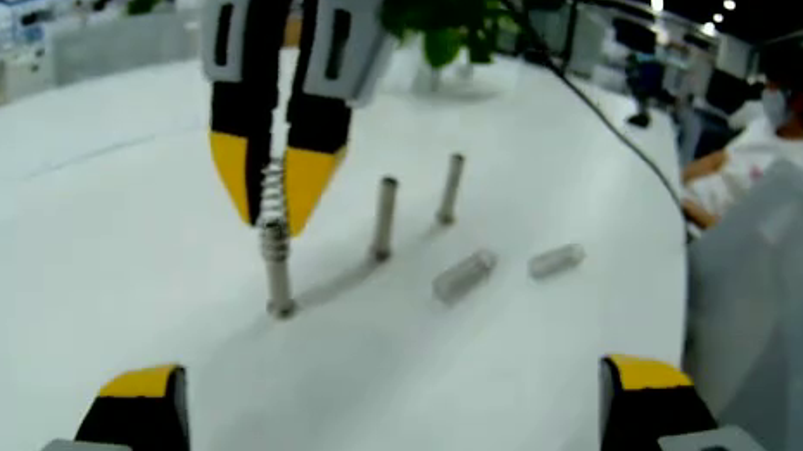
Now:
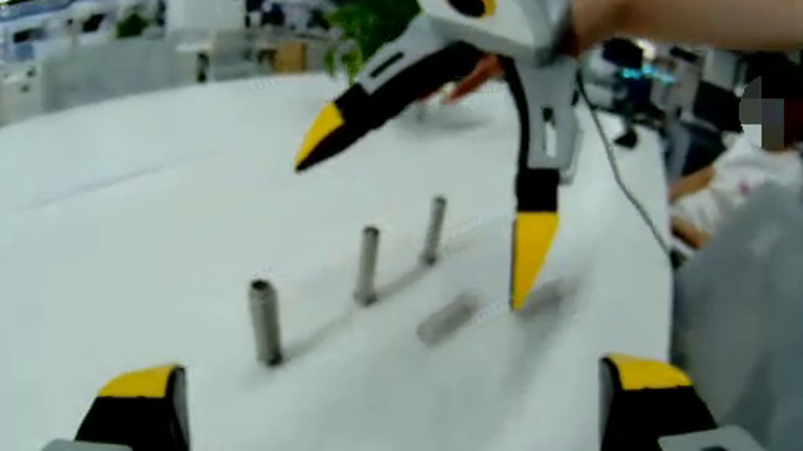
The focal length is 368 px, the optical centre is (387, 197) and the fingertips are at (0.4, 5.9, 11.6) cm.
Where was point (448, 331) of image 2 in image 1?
[463, 291]
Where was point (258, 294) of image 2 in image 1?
[270, 237]
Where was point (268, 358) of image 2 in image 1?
[279, 307]
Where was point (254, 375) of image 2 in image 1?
[263, 327]
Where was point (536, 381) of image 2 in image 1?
[553, 347]
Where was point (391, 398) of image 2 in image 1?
[405, 356]
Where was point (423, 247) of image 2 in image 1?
[440, 205]
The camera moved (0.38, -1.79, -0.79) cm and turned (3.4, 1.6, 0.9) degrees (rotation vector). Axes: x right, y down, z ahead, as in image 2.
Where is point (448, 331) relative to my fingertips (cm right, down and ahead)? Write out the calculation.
Match in image 1: (463, 291)
Lens distortion: too large to triangulate
Depth ≈ 23.5 cm
Right of the camera ≈ 4.1 cm
Down from the camera ≈ 9.1 cm
From the fingertips = (right, down, depth) − fingertips = (4.1, 9.1, 23.5) − (0.4, 5.9, 11.6) = (3.7, 3.2, 11.9) cm
Between the fingers? no
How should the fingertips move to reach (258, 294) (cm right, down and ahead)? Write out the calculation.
Match in image 1: (270, 237)
Lens distortion: too large to triangulate
Depth ≈ 16.6 cm
Right of the camera ≈ -6.2 cm
Down from the camera ≈ 4.7 cm
From the fingertips = (right, down, depth) − fingertips = (-6.2, 4.7, 16.6) − (0.4, 5.9, 11.6) = (-6.6, -1.2, 5.0) cm
Between the fingers? no
